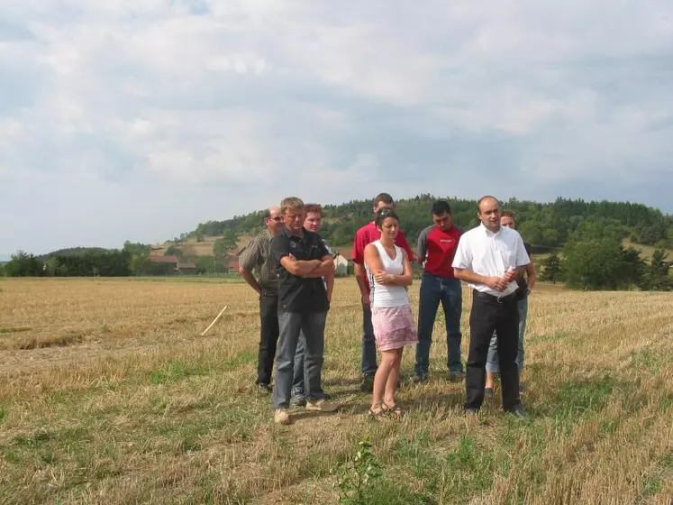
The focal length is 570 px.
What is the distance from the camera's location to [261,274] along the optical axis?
20.7 feet

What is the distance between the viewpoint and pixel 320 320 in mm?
5527

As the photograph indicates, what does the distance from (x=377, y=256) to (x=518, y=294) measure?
4.51ft

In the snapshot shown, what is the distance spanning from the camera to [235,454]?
400cm

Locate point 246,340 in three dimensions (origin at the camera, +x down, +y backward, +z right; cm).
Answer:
(159, -1034, -163)

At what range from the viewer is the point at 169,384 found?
6461mm

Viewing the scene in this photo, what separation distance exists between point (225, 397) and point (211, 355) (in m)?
2.72

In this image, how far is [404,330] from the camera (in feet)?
17.1

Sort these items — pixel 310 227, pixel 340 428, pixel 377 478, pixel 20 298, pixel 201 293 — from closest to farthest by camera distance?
pixel 377 478 → pixel 340 428 → pixel 310 227 → pixel 20 298 → pixel 201 293

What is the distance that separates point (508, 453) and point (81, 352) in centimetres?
1004

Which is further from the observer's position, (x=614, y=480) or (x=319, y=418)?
(x=319, y=418)

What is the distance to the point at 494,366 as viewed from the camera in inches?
237

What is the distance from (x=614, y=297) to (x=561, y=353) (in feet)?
58.7

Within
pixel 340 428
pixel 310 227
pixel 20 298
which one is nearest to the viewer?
pixel 340 428

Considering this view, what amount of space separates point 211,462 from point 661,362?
6.05m

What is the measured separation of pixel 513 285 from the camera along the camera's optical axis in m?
5.26

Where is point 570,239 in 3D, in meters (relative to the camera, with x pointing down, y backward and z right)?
(-1.42, -62.22, 25.53)

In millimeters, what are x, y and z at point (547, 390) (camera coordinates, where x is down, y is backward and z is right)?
(1407, -5848, 2160)

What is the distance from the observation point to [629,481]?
3533 mm

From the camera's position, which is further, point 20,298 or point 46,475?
point 20,298

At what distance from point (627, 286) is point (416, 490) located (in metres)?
55.9

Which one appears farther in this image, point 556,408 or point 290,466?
point 556,408

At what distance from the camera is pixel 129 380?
688 centimetres
